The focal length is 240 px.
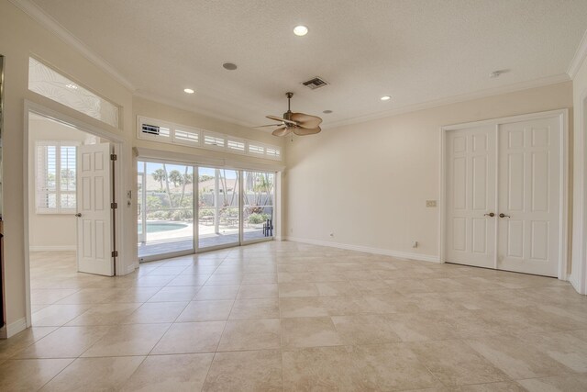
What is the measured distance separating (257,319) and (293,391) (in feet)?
3.44

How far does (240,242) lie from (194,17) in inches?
197

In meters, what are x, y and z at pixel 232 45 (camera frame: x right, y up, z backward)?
(-0.76, 1.88, -3.05)

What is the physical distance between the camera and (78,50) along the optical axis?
10.2ft

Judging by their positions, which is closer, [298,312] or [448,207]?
[298,312]

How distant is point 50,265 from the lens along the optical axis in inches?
186

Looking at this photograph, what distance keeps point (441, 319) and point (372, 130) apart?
4.17 meters

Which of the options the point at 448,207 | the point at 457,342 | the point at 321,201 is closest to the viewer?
the point at 457,342

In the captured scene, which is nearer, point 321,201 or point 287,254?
point 287,254

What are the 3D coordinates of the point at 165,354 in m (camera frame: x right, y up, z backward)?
(-1.09, -1.35, -2.08)

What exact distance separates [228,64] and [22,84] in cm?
220

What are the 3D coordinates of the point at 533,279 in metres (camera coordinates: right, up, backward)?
(3.81, -1.33, -3.89)

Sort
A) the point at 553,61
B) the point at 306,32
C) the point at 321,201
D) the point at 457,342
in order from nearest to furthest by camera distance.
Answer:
the point at 457,342 → the point at 306,32 → the point at 553,61 → the point at 321,201

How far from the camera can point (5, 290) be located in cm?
229

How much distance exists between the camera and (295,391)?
168cm

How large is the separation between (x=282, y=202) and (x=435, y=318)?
509cm

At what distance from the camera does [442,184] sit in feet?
15.8

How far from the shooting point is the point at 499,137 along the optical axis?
4.36 m

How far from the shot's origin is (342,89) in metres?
4.34

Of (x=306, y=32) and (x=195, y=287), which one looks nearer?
(x=306, y=32)

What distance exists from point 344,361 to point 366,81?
12.7ft

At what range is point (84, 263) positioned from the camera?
431cm

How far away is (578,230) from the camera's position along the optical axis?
11.4ft
